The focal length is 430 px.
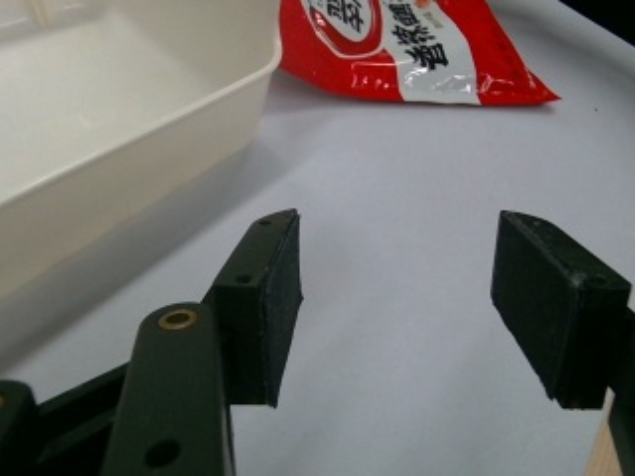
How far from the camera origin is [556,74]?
32.1cm

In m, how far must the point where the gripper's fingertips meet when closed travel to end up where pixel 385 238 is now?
0.093

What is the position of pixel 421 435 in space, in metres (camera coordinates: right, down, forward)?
(0.039, 0.073, 0.156)

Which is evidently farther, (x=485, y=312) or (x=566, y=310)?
(x=485, y=312)

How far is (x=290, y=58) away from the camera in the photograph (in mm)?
254

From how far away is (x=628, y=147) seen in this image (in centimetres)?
28.7

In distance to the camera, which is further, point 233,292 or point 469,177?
point 469,177

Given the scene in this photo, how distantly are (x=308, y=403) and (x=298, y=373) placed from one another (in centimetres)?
1.1

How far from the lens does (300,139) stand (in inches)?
8.93

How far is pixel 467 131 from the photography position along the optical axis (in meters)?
0.259

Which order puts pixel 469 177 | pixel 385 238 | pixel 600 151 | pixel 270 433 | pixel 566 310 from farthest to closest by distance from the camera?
pixel 600 151 → pixel 469 177 → pixel 385 238 → pixel 270 433 → pixel 566 310

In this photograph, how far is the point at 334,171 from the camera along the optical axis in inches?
8.64

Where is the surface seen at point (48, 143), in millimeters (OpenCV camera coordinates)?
(-114, -40, 194)

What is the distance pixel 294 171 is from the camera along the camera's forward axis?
0.702 feet

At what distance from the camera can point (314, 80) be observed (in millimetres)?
250

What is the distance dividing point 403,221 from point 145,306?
120 millimetres

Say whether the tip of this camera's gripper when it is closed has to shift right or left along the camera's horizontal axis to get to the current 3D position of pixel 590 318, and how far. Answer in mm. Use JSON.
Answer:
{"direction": "right", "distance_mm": 27}

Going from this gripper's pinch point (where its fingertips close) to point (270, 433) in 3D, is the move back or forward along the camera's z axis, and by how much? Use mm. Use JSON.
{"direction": "forward", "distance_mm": 38}

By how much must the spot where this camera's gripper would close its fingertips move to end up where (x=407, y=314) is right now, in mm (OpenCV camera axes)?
(19, 31, 72)

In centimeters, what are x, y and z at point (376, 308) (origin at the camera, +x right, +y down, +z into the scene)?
(2.5, 3.0, 18.1)

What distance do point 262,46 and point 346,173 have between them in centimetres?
7.0

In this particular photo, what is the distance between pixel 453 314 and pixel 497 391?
0.036m

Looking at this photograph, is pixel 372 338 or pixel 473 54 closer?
pixel 372 338

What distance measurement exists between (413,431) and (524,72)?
0.259m

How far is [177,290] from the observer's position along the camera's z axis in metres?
0.169

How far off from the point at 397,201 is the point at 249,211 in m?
0.074

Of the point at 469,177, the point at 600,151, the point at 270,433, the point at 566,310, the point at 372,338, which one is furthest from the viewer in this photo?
the point at 600,151
